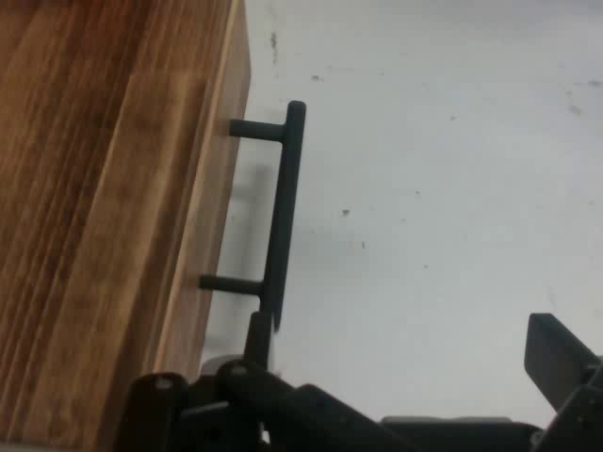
Tell me the distance between the camera and the bare bench near (x=443, y=188). Reply in plain English.
Roughly 49.0 cm.
Work out how far the box near (x=105, y=208) is from the camera's viewpoint. Reply in plain English.
About 31.5 cm from the camera.
How far away does the point at (x=88, y=342) sit from the point where this was shot? Reply in plain English.
Depth: 28.4 cm.
Is the point at (x=104, y=214) out past 10 cm from the camera? Yes or no?
yes
